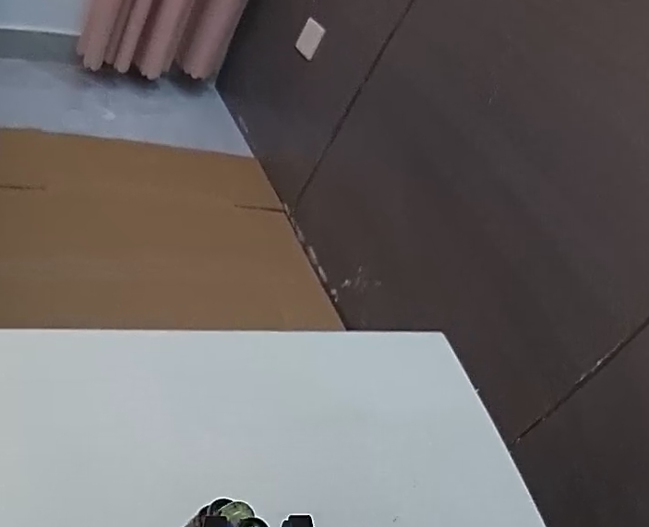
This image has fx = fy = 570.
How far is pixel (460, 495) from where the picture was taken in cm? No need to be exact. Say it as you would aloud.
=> thirty-four centimetres
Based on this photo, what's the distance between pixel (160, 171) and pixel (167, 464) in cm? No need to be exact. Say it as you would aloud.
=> one hundred eleven centimetres
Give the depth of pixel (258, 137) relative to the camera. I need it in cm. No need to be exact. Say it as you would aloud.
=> one hundred fifty-two centimetres
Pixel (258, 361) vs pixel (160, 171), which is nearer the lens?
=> pixel (258, 361)
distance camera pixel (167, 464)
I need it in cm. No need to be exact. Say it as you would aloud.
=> twenty-seven centimetres
